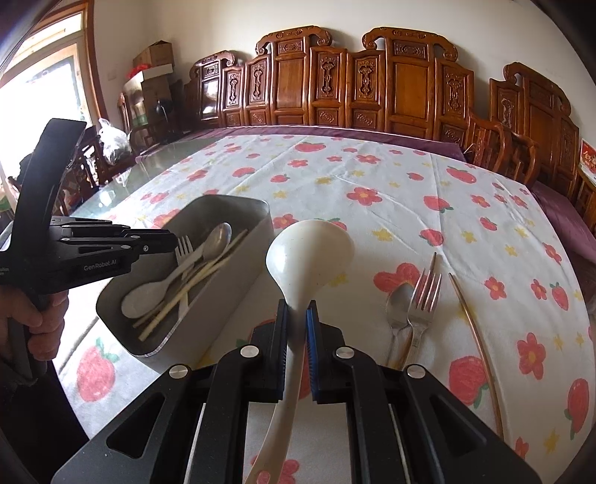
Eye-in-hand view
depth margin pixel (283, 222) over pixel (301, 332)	20.8 cm.
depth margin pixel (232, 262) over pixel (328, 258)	7.2 cm.
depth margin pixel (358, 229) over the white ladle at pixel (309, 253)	16.6 cm.
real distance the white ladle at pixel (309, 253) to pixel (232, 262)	9.7 cm.
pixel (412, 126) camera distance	95.2 cm.
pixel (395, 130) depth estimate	100.9 cm.
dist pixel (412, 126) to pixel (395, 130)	10.0 cm.
